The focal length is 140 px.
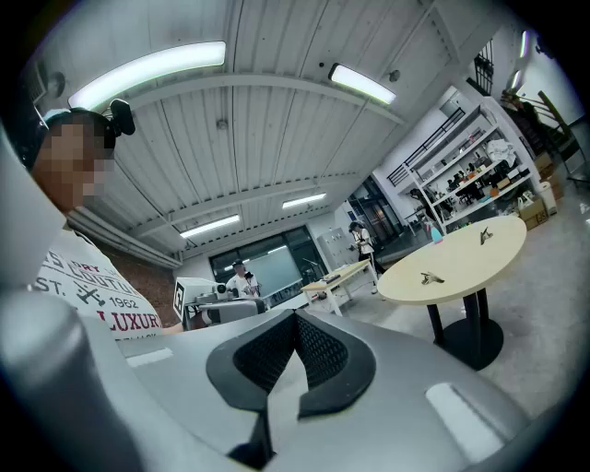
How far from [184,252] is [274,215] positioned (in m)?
2.866

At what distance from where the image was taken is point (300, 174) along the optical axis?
8.929ft

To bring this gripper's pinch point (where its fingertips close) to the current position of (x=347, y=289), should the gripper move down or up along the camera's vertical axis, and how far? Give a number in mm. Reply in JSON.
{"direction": "down", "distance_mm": 1161}

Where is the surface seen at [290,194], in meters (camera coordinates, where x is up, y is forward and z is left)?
(0.976, 3.230, 0.117)

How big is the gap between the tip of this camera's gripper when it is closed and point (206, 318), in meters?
0.149

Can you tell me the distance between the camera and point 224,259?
3.984 meters

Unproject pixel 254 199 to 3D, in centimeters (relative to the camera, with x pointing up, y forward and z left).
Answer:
(70.0, 257.0, 78.5)

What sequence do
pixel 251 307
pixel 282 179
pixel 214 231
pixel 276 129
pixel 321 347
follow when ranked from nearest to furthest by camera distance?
1. pixel 321 347
2. pixel 251 307
3. pixel 276 129
4. pixel 282 179
5. pixel 214 231

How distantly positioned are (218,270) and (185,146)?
352.6cm

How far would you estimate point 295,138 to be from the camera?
6.011 ft

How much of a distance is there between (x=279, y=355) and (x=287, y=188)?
286.4 cm

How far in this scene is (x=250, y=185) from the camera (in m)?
2.423

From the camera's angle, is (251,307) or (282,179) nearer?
(251,307)

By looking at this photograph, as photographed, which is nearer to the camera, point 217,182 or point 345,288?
point 217,182

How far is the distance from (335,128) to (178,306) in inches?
103.53

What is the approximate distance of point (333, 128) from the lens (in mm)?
1857

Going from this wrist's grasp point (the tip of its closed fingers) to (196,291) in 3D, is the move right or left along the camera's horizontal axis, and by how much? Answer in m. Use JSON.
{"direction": "left", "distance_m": 0.157}

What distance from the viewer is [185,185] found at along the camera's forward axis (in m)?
1.709

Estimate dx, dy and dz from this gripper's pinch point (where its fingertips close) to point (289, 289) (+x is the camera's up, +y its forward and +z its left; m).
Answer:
(-1.567, 3.910, 0.196)

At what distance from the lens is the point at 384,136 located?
7.613 feet

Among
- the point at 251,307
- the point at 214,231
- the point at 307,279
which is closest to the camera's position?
the point at 251,307

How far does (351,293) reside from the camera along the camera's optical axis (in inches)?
118.72

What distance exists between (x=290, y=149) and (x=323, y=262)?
346.9 cm

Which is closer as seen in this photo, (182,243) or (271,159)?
(271,159)

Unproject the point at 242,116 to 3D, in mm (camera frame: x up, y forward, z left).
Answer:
(1347, 1229, 595)

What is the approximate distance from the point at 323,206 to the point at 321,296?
289.6 centimetres

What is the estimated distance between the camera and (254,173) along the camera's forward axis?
7.187 feet
